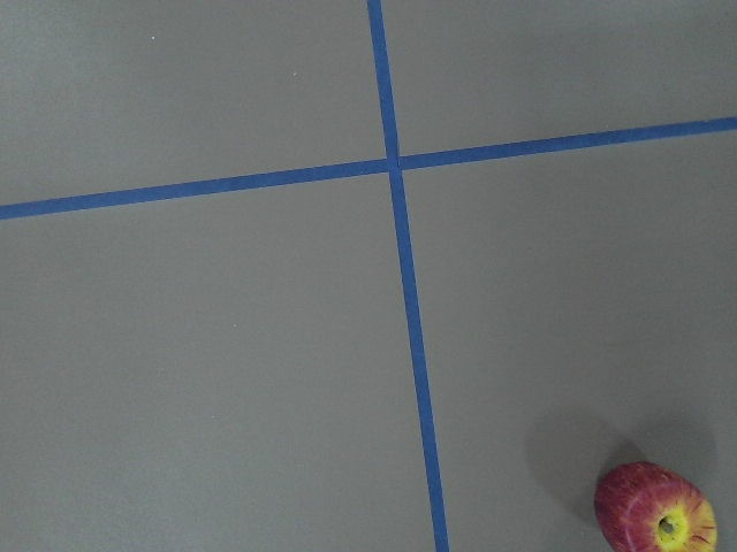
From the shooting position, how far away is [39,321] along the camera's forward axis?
39.3 cm

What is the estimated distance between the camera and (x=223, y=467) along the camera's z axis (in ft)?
1.310

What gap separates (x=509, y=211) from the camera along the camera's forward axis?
1.307 ft

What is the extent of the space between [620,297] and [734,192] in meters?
0.117

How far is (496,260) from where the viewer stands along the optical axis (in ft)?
1.310

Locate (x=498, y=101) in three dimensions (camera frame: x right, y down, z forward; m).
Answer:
(0.096, -0.131, 0.395)

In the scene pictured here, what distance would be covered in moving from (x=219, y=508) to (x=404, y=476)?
0.141 m

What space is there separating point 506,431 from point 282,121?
0.937 ft

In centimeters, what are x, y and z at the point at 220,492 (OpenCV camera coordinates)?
(-11.1, 16.1, 40.0)

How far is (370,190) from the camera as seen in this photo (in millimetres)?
396

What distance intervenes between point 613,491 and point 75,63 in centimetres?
49.7

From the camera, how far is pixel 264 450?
15.73 inches

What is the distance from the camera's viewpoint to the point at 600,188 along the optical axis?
0.399 metres

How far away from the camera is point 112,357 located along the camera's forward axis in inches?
15.56

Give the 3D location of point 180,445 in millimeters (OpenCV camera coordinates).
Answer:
(-140, 125, 398)

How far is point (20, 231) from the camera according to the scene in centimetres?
39.1

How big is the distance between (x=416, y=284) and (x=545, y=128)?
5.92 inches

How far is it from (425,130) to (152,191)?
0.206 meters
